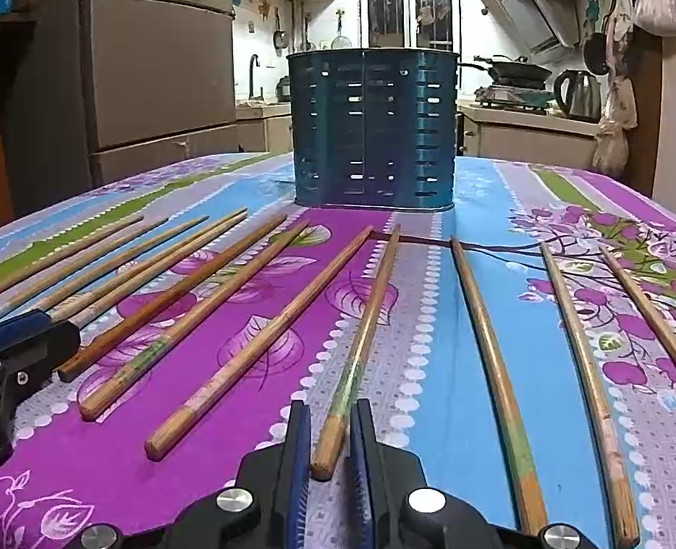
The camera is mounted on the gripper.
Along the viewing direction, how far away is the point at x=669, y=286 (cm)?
approximately 22.4 centimetres
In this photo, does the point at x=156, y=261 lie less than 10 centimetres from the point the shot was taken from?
no
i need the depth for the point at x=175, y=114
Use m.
approximately 0.988 metres
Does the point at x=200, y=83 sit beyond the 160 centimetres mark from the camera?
no
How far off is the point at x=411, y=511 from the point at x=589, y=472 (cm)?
approximately 6.8 centimetres
